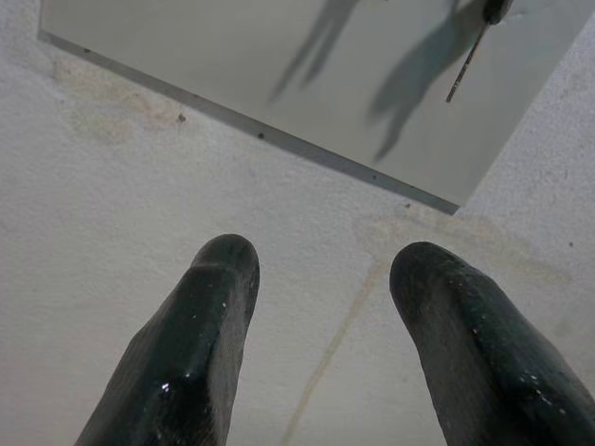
Prompt: Tell me if pixel 417,102 is beyond 0.6 m from the camera. (yes/no)
Response: No.

Prompt: Distance of pixel 312,325 from the lens? Reply in plain English.
Response: I'd say 0.334 m.

Prompt: Estimate how far from the lens pixel 126,85 is. Reply in plain English.
Response: Depth: 0.243 m.

